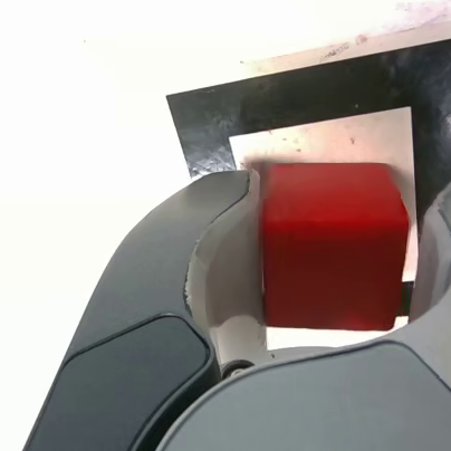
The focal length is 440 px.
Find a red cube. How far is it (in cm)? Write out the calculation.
Location: (333, 219)
Edge pixels: (262, 246), (405, 246)
Apparent size = 405 - 262 = 143 px
Physical size ~ 3.7 cm
Depth = focal length * physical size / apparent size = 440 * 3.7 / 143 = 11.4 cm
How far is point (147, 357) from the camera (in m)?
0.07
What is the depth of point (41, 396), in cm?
24.3
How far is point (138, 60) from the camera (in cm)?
14.4
